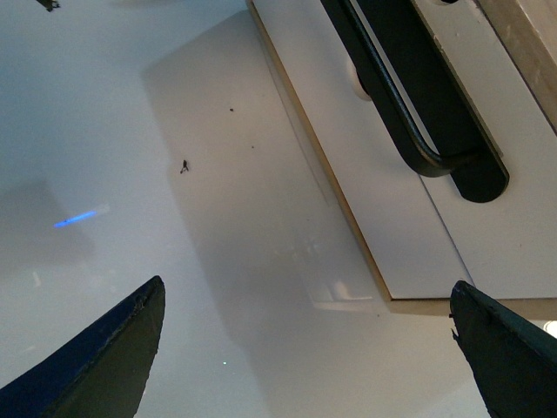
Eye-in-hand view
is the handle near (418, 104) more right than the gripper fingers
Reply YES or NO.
YES.
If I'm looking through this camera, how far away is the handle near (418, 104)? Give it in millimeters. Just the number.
172
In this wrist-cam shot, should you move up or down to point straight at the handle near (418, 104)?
up
